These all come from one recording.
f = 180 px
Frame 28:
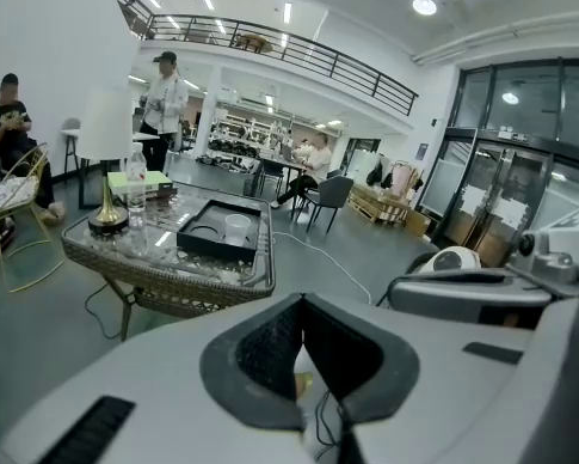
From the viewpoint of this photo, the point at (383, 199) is 3.29 meters away.
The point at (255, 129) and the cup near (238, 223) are 4.49 meters apart.
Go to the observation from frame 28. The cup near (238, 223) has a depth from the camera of 0.50 meters.
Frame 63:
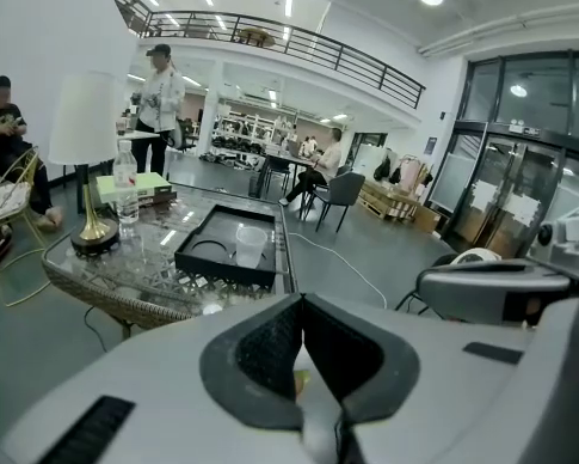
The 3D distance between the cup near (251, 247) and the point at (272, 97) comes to 5.22 meters.
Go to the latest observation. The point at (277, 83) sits 3.52 meters from the camera.
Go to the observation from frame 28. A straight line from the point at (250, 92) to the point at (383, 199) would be 4.30 meters long.
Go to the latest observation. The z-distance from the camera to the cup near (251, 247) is 0.36 meters.
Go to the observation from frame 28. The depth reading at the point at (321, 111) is 4.44 meters.
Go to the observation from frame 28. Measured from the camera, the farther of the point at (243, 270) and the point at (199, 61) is the point at (199, 61).
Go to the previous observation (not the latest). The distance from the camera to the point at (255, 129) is 4.11 meters.
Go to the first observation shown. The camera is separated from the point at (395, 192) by 3.78 meters.
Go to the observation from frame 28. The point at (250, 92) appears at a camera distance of 3.89 meters.
